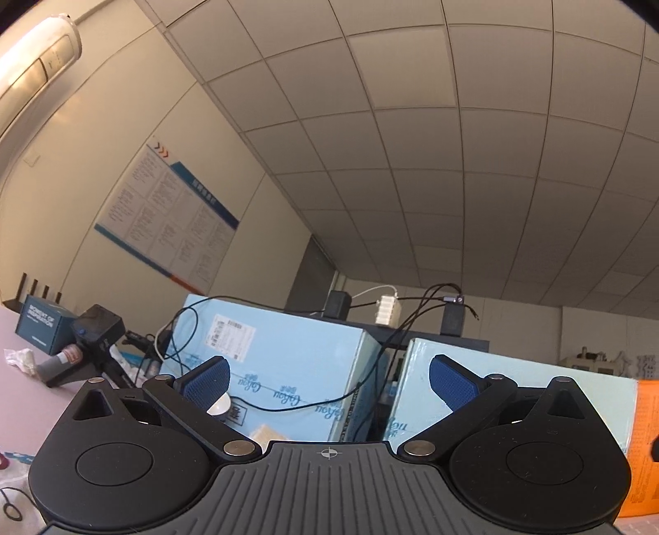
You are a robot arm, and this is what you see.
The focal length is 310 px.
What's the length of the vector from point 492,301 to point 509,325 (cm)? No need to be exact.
44 centimetres
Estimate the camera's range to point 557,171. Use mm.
1689 millimetres
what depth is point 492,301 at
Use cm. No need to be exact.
392 centimetres
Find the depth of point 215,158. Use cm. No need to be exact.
228 centimetres
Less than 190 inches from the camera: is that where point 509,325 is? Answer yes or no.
yes
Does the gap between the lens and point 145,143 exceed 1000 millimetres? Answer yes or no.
yes
